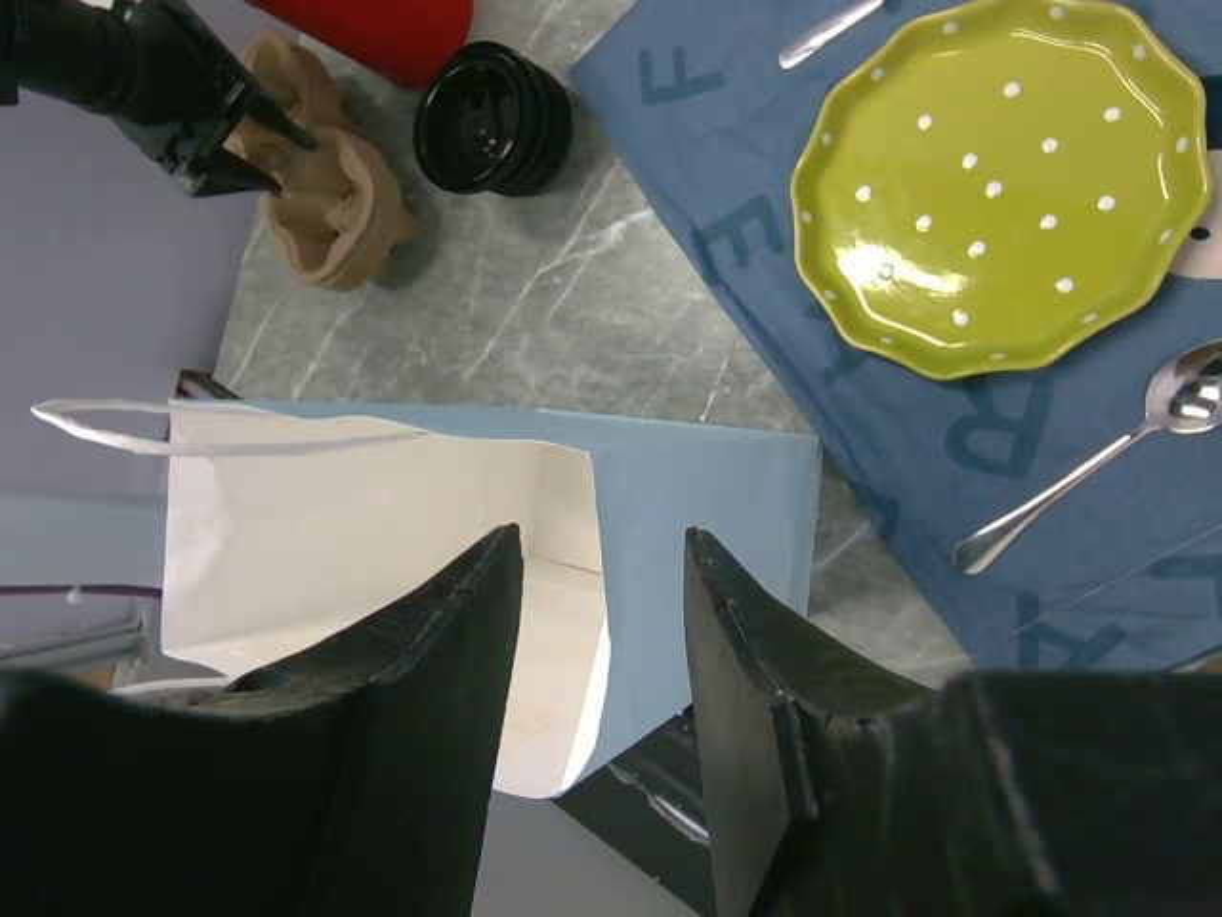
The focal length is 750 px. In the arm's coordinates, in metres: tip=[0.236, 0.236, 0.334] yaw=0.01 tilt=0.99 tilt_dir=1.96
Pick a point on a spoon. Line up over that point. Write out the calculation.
Spoon: pixel (1186, 390)
Spot straight below the gripper: (904, 494)
Gap right in the image ~ 0.131 m
Gap up in the image ~ 0.052 m
Image right, in the arm's axes = (cos(yaw), sin(yaw)) = (cos(0.01), sin(0.01)) = (1.000, 0.010)
Image up, in the arm's axes = (-sin(yaw), cos(yaw)) = (-0.010, 1.000)
Move = gap right * image right + gap up * image up = 0.131 * (1.000, 0.010) + 0.052 * (-0.010, 1.000) = (0.130, 0.053) m
New position = tip + move = (0.236, 0.236) + (0.130, 0.053) = (0.366, 0.289) m
Length of the move = sqrt(0.130**2 + 0.053**2) = 0.140 m
Lined up before moving (within 0.02 m)? 0.140 >= 0.02, so no
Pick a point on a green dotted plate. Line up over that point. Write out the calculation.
Green dotted plate: pixel (1003, 176)
Spot straight below the gripper: (904, 494)
Gap right in the image ~ 0.053 m
Gap up in the image ~ 0.167 m
Image right, in the arm's axes = (cos(yaw), sin(yaw)) = (cos(0.01), sin(0.01)) = (1.000, 0.010)
Image up, in the arm's axes = (-sin(yaw), cos(yaw)) = (-0.010, 1.000)
Move = gap right * image right + gap up * image up = 0.053 * (1.000, 0.010) + 0.167 * (-0.010, 1.000) = (0.051, 0.168) m
New position = tip + move = (0.236, 0.236) + (0.051, 0.168) = (0.287, 0.404) m
Length of the move = sqrt(0.051**2 + 0.168**2) = 0.176 m
Lined up before moving (within 0.02 m)? 0.176 >= 0.02, so no
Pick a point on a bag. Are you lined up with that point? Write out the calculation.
Bag: pixel (312, 514)
Spot straight below the gripper: (904, 494)
Gap right in the image ~ -0.231 m
Gap up in the image ~ -0.008 m
Image right, in the arm's axes = (cos(yaw), sin(yaw)) = (cos(0.01), sin(0.01)) = (1.000, 0.010)
Image up, in the arm's axes = (-sin(yaw), cos(yaw)) = (-0.010, 1.000)
Move = gap right * image right + gap up * image up = -0.231 * (1.000, 0.010) + (-0.008) * (-0.010, 1.000) = (-0.231, -0.010) m
New position = tip + move = (0.236, 0.236) + (-0.231, -0.010) = (0.005, 0.226) m
Length of the move = sqrt((-0.231)**2 + (-0.010)**2) = 0.231 m
Lined up (within 0.02 m)? 0.231 >= 0.02, so no
